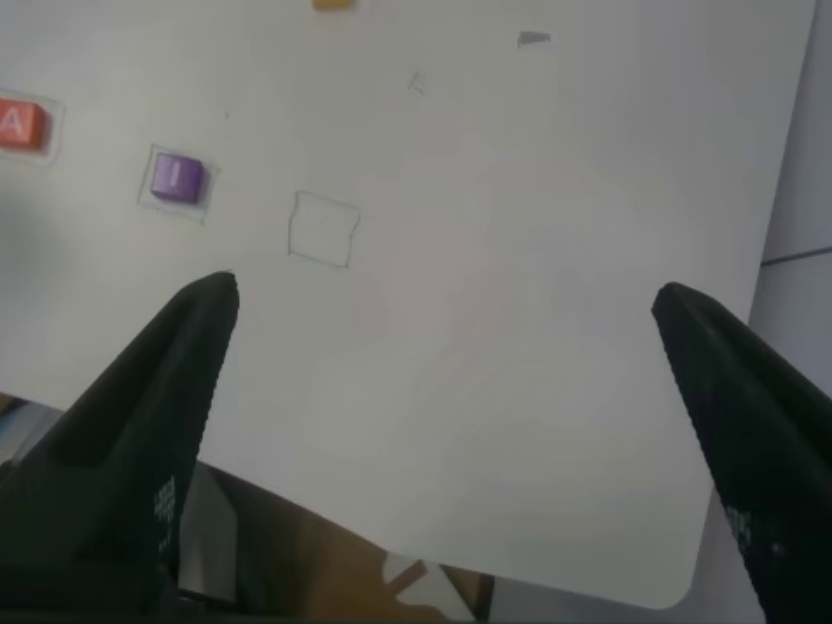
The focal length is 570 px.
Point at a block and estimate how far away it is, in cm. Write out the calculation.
Pixel: (14, 116)
Edge pixels: (12, 149), (19, 99)
Apparent size = √((19 − 12)² + (149 − 99)²) = 50 px
Physical size ≈ 3.5 cm
Depth = focal length × physical size / apparent size = 570 × 3.5 / 50 = 39.9 cm
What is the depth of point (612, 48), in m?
0.47
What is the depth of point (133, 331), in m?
0.41
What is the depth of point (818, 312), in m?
0.44
